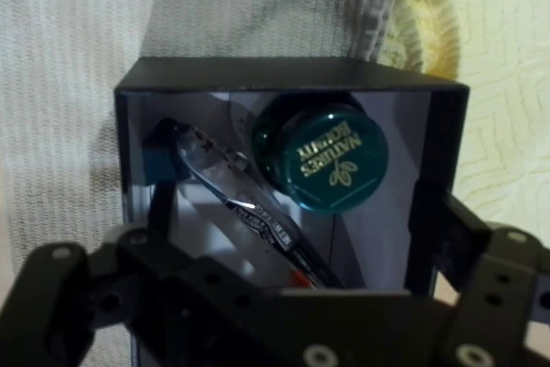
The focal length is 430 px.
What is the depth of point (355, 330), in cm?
8.6
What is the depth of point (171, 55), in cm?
24.1
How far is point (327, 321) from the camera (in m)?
0.09
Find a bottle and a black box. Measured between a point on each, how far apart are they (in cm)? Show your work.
Bottle: pixel (316, 147), depth: about 14.9 cm
Black box: pixel (400, 91), depth: about 15.1 cm
Gap in the image plane: about 3.5 cm
Depth gap = 15.1 - 14.9 = 0.2 cm
Total distance = sqrt(gap in the image plane^2 + depth gap^2) = sqrt(3.5^2 + 0.2^2) = 3.5 cm
